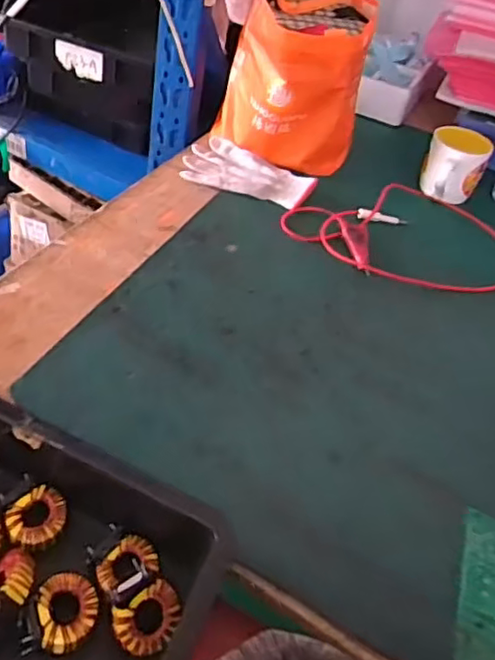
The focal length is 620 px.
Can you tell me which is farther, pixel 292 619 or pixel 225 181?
pixel 225 181

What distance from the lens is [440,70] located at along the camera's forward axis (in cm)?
106.7

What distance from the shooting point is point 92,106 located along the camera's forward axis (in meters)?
1.146

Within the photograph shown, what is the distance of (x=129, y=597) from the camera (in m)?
0.480

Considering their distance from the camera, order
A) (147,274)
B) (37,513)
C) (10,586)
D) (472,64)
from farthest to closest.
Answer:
(472,64) > (147,274) > (37,513) > (10,586)

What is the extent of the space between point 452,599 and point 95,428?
31.3 cm

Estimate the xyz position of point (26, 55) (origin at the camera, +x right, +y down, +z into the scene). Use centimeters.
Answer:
(-41.7, -51.6, 107.6)

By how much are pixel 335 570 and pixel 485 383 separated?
0.260 meters

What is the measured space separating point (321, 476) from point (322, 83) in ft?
1.671

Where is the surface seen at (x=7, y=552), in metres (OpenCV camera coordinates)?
(-0.183, 0.163, 0.506)

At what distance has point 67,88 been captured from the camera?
112.9cm

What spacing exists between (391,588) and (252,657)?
0.189 meters

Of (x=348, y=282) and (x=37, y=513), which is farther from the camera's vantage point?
(x=348, y=282)

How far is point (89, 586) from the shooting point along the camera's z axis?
502 millimetres

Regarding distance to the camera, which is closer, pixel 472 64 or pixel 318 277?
pixel 318 277

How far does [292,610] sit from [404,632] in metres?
0.080

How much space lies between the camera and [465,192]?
2.963ft

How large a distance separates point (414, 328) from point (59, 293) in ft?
1.293

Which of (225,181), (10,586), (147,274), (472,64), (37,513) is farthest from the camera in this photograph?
(472,64)

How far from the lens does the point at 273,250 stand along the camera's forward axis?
0.794 metres

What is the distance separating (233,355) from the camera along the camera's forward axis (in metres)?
0.660

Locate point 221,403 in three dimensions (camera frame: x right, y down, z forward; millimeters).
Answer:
(-26, 63, 616)

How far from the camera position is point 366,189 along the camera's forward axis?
119.4cm
